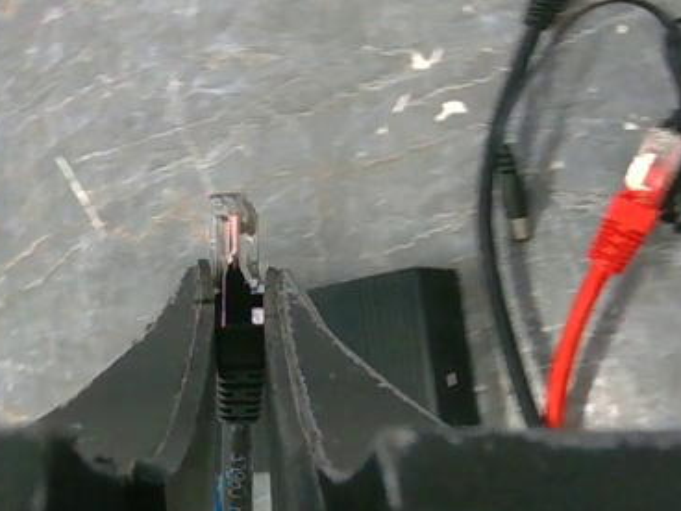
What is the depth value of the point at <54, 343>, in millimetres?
Maybe 436 millimetres.
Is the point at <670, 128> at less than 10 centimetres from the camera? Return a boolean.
False
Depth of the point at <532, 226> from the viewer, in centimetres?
Its depth is about 28.0 centimetres.
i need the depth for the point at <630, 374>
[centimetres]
Roughly 25.8 centimetres.
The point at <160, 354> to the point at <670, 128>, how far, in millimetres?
Roughly 188 millimetres.
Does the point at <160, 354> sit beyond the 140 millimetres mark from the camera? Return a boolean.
False
